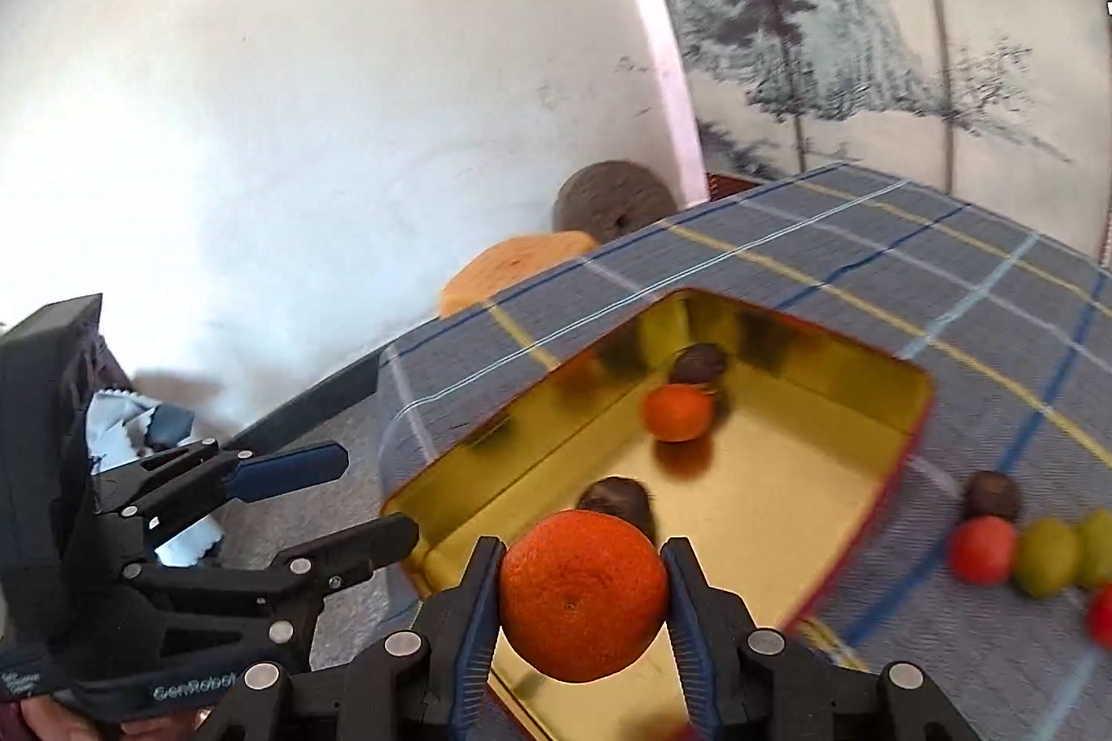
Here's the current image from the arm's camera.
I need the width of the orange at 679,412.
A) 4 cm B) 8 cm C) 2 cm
A
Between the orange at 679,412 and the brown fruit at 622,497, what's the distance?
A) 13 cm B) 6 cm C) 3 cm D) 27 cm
B
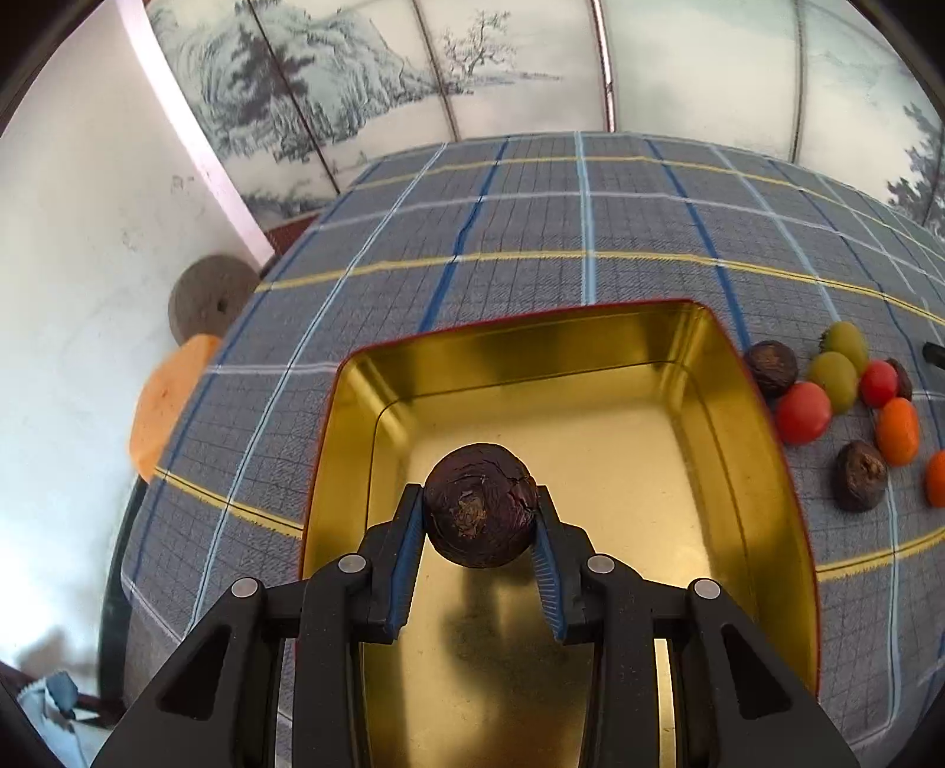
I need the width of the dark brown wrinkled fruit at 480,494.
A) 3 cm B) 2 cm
A
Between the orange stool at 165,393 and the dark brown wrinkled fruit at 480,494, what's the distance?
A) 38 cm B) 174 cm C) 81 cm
C
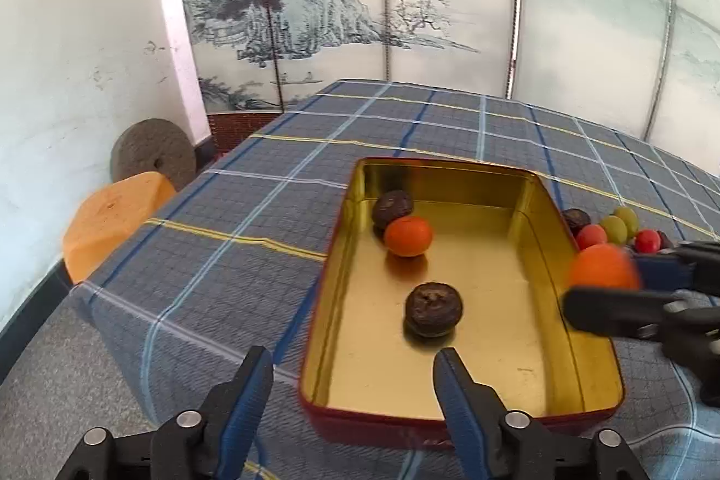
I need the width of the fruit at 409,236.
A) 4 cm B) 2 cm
A
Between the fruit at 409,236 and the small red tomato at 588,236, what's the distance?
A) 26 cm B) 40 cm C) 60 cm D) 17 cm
D
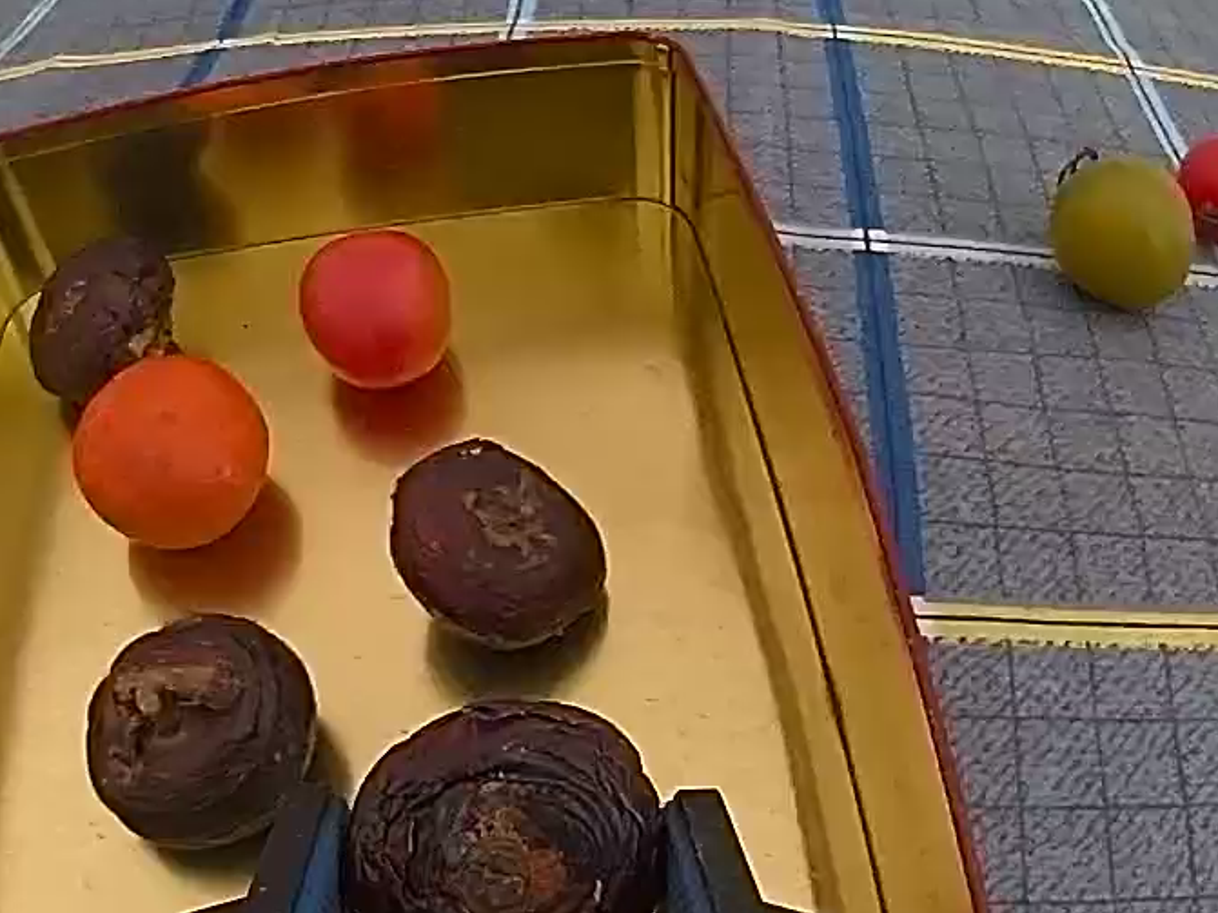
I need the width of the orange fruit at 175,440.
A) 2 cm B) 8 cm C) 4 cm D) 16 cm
C
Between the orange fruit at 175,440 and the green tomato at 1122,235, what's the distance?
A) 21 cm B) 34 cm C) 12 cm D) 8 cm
A
